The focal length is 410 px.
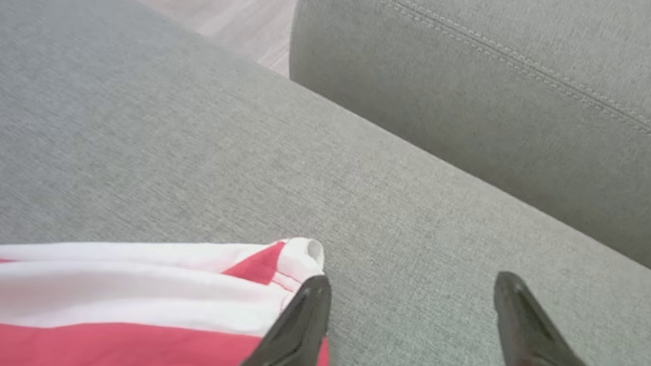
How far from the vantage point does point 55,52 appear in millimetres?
257

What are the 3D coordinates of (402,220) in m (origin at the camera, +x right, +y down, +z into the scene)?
(0.037, 0.018, 0.198)

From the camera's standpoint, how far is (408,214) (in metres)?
0.201

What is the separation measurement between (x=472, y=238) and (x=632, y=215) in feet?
0.732

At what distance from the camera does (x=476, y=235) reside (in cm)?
19.6

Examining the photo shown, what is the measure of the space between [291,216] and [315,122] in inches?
2.75

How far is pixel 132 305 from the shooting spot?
5.81 inches

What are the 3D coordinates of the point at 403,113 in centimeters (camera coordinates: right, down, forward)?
(7.3, -6.4, 38.5)

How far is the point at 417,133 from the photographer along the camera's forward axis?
38.6cm

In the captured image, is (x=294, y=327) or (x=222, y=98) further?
(x=222, y=98)

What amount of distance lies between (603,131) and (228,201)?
11.40 inches

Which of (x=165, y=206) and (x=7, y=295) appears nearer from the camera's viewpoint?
(x=7, y=295)

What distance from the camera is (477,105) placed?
34.8cm

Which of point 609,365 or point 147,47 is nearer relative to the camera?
point 609,365

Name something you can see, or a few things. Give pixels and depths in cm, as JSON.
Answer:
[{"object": "garment", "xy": [82, 361], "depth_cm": 13.6}]

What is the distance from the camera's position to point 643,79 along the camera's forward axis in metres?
0.295

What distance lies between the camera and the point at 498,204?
216 mm

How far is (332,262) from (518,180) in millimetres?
246
